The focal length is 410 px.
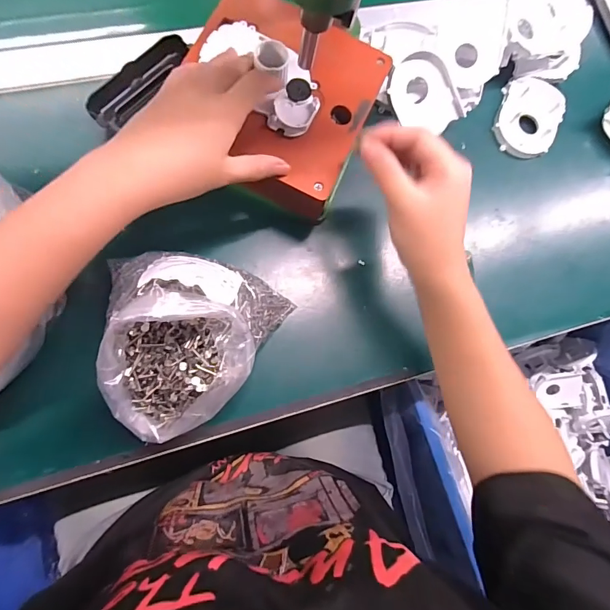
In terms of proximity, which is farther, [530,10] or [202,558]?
[530,10]

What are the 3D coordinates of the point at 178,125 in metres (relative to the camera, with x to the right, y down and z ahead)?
(-0.081, -0.114, 0.258)

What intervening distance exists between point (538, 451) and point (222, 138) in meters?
0.32

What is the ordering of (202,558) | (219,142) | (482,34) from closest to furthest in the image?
(202,558), (219,142), (482,34)

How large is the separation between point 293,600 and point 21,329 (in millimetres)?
218

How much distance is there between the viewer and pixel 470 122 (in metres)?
0.43

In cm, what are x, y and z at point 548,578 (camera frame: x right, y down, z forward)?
(14.7, 16.5, 24.5)

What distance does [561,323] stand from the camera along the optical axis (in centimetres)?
40.8

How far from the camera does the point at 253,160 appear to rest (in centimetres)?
29.1

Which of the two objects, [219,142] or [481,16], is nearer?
[219,142]

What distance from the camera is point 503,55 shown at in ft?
1.33

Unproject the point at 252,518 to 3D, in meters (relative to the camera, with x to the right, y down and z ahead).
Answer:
(-0.042, 0.168, 0.322)

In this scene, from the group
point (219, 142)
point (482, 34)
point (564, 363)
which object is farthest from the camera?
point (564, 363)

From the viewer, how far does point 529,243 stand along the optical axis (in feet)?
1.37

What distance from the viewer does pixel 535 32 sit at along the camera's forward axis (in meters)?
0.42

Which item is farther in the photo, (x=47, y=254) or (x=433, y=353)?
(x=433, y=353)

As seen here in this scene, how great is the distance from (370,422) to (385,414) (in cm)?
4.6

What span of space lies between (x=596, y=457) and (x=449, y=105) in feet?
2.08

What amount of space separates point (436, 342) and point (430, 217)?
0.11m

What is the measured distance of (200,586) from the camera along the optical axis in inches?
8.21

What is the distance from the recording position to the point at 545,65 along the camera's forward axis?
1.432 feet

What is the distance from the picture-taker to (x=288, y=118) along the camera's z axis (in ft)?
1.05

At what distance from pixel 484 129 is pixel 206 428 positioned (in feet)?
1.34
